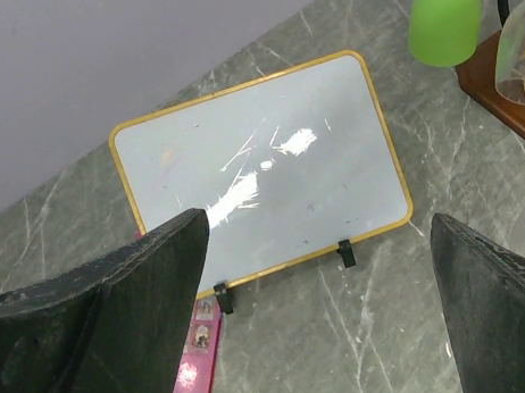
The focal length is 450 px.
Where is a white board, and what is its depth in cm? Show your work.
Pixel: (284, 155)
Endpoints: (137, 218), (387, 134)
Size in pixels = sqrt((387 - 137)**2 + (218 - 134)**2) = 264 px
Physical size ~ 29.6 cm
Depth = focal length * physical size / size in pixels = 450 * 29.6 / 264 = 50.5 cm
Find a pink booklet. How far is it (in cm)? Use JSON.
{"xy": [193, 384], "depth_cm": 48.0}
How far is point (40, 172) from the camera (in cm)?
63.3
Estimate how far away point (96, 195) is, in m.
0.622
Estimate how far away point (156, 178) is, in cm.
48.9
